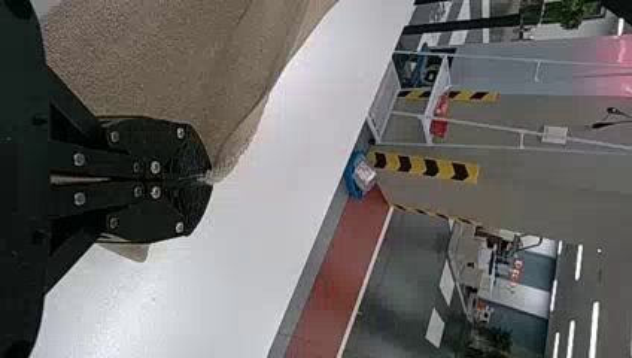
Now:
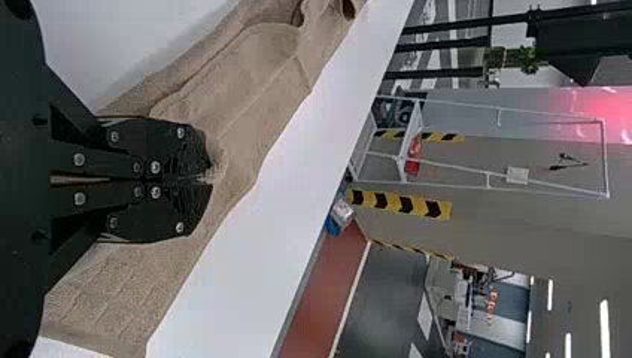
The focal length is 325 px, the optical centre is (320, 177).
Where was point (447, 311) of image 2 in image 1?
[470, 278]
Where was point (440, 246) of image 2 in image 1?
[466, 213]
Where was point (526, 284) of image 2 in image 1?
[553, 253]
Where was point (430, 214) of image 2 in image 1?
[456, 177]
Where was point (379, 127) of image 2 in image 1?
[403, 87]
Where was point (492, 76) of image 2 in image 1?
[527, 34]
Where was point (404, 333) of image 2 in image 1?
[426, 298]
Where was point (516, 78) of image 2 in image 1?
[554, 34]
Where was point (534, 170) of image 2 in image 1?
[575, 129]
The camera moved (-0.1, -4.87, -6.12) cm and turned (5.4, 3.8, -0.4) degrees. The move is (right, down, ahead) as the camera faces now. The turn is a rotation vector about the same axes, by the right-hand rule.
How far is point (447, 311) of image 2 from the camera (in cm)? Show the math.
Same point in image 1: (470, 278)
Lens distortion: small
Corrected for the turn = (470, 278) rotated by (-5.4, -3.8, 0.4) degrees = (448, 310)
Shift in x = 448 - 447 = 1 px, too small to triangulate
Depth ≈ 759.2 cm
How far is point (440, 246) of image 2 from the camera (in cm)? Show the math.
Same point in image 1: (466, 213)
Lens distortion: small
Corrected for the turn = (466, 213) rotated by (-5.4, -3.8, 0.4) degrees = (442, 244)
Shift in x = 442 - 440 = 2 px, too small to triangulate
Depth ≈ 263.0 cm
